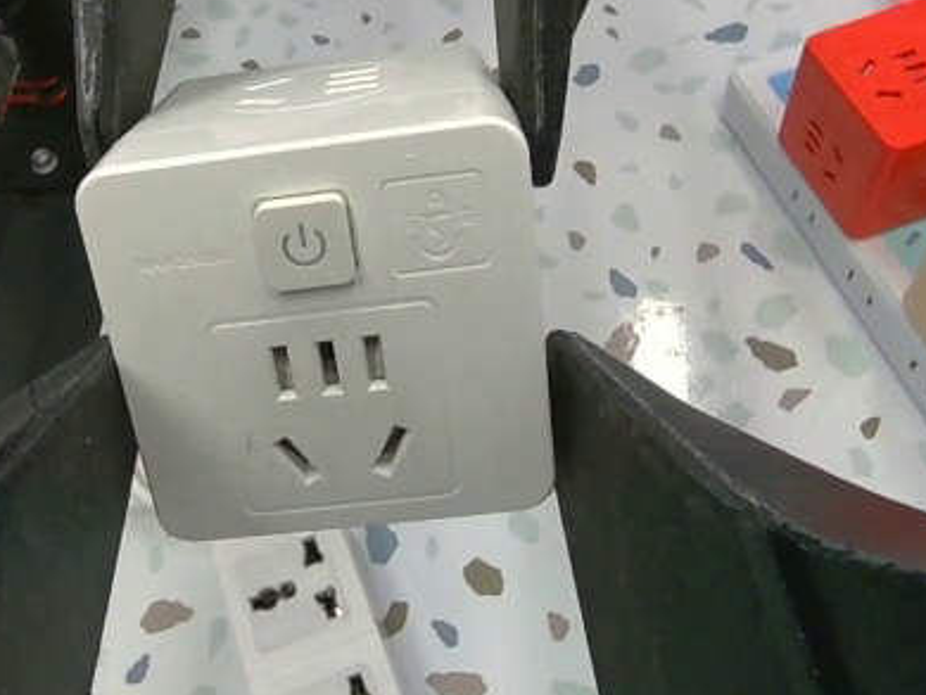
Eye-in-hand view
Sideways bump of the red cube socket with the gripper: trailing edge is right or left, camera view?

left

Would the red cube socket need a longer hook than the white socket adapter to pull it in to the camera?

yes

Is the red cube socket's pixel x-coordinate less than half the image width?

no

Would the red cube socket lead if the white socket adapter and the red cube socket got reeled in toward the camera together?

no

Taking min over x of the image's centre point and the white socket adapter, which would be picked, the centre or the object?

the object

